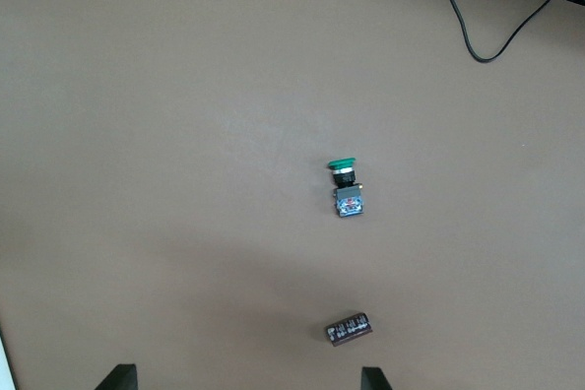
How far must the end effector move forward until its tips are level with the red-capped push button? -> This photo doesn't show any red-capped push button.
